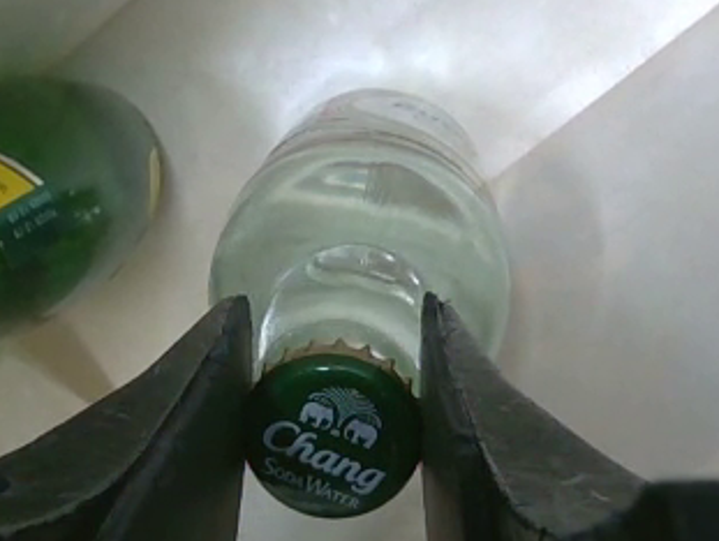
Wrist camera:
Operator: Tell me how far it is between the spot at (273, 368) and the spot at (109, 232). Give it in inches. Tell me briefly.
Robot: Somewhere around 6.0 inches.
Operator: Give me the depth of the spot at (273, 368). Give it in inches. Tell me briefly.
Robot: About 4.3 inches.
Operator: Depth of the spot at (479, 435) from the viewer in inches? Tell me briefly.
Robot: The camera is 3.4 inches from the spot at (479, 435).
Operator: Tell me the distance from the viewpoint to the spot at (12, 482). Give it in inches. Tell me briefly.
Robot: Around 3.0 inches.
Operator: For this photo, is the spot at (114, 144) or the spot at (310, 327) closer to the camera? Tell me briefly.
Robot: It's the spot at (310, 327).
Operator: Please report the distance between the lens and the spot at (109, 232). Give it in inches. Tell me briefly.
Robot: The camera is 9.9 inches from the spot at (109, 232).
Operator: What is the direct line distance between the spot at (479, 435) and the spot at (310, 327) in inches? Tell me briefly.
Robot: My estimate is 1.9 inches.
